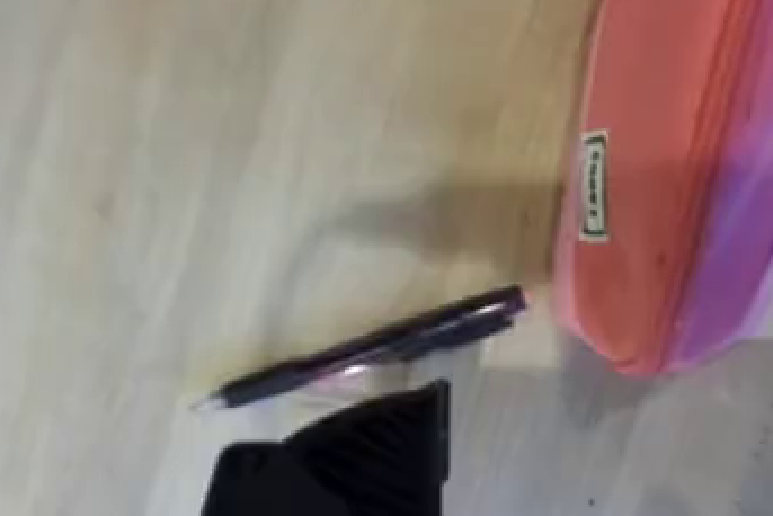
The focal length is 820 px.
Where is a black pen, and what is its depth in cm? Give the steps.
Pixel: (370, 354)
Edge pixels: (214, 402), (525, 302)
Span in pixels = √((525 − 214)² + (402 − 302)²) = 327 px
Physical span ≈ 13.4 cm
Depth = focal length × physical span / span in pixels = 820 × 13.4 / 327 = 33.6 cm
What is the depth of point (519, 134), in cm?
32.4
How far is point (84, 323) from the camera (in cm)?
35.0
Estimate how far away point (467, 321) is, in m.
0.32
